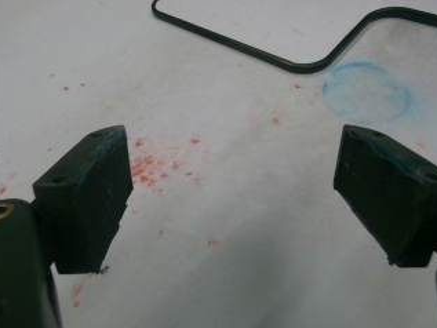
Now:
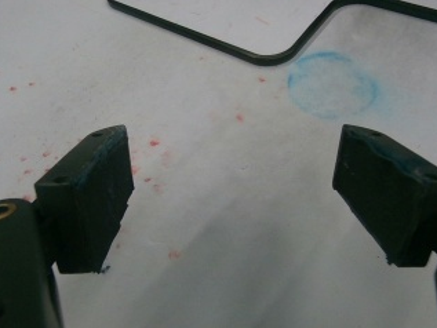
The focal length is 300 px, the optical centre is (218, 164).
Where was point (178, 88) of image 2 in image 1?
[218, 92]
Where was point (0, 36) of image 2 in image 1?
[55, 42]
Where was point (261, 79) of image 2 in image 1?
[297, 85]
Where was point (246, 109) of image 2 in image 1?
[282, 113]
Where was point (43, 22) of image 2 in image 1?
[93, 30]
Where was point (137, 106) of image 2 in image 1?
[179, 107]
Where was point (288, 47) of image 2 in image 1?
[323, 57]
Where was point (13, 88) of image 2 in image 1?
[66, 88]
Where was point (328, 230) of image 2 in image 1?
[361, 228]
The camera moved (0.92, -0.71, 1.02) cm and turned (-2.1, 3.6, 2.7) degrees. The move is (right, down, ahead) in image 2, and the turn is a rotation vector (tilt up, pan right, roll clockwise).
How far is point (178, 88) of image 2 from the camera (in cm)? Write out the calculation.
Same point in image 1: (218, 92)
Lens distortion: small
Corrected for the turn = (218, 92) rotated by (2.1, -3.6, -2.7) degrees = (195, 81)
Shift in x = 195 − 178 = 17 px
Pixels from centre = 195 − 218 = -23 px
Depth = (focal length × move right − pixels from centre × move ahead) ÷ shift = (300 × 0.92 − (-23) × 1.02) ÷ 17 = (276 − (-23.46)) ÷ 17 = 299.46 ÷ 17 = 17.6 cm
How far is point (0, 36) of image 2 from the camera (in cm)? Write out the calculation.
Same point in image 1: (55, 42)
Lens distortion: small
Corrected for the turn = (55, 42) rotated by (2.1, -3.6, -2.7) degrees = (21, 33)
Shift in x = 21 − 0 = 21 px
Pixels from centre = 21 − 218 = -197 px
Depth = (focal length × move right − pixels from centre × move ahead) ÷ shift = (300 × 0.92 − (-197) × 1.02) ÷ 21 = (276 − (-200.94)) ÷ 21 = 476.94 ÷ 21 = 22.7 cm
